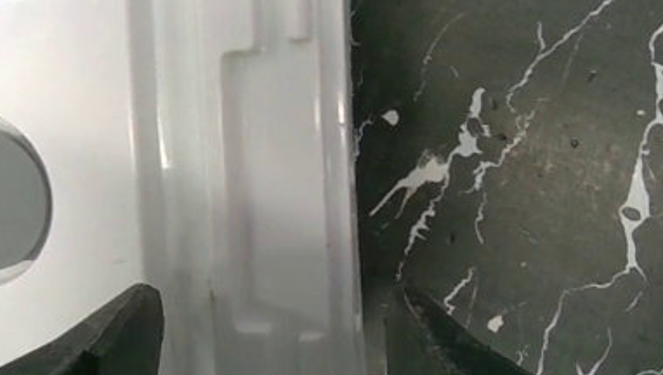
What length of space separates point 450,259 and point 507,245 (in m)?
0.02

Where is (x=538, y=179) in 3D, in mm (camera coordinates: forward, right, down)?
(290, 79, -3)

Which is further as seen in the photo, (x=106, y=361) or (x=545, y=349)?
(x=545, y=349)

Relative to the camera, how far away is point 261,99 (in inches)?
5.70

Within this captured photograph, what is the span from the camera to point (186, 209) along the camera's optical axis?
15.0 centimetres

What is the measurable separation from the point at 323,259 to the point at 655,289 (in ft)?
0.62

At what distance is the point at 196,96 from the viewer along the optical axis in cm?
14.7

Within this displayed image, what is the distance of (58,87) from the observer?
0.497 ft

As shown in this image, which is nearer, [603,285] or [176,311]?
[176,311]

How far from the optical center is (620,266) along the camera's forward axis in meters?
0.29

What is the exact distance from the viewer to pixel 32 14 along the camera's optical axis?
0.15 meters

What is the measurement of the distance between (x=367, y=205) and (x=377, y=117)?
35 millimetres

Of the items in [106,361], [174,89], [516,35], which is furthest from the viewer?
[516,35]

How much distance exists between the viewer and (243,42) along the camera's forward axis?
0.14 meters

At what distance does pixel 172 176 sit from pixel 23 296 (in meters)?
0.04

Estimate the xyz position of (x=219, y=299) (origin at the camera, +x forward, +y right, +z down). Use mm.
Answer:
(151, -23, 23)

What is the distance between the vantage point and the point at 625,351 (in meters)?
0.29

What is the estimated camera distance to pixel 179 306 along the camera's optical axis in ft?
0.50

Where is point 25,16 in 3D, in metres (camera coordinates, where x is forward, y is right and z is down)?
(0.151, -0.062, -0.035)

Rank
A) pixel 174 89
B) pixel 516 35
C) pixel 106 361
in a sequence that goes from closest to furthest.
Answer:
pixel 106 361 → pixel 174 89 → pixel 516 35

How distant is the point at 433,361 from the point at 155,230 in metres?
0.07

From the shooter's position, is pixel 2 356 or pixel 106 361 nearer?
pixel 106 361

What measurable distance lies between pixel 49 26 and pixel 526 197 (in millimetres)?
196
